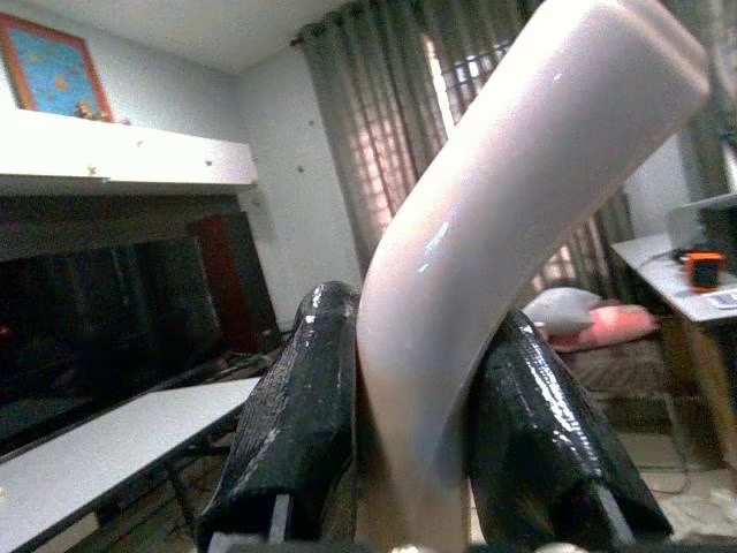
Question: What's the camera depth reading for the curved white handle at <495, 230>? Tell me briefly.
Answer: Around 6.3cm.

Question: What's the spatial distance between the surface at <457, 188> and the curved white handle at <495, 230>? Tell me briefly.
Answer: It comes to 0.8cm.

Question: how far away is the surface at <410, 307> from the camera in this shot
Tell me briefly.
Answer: Somewhere near 6.7cm.

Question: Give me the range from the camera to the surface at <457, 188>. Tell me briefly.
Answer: It's about 6.5cm away.

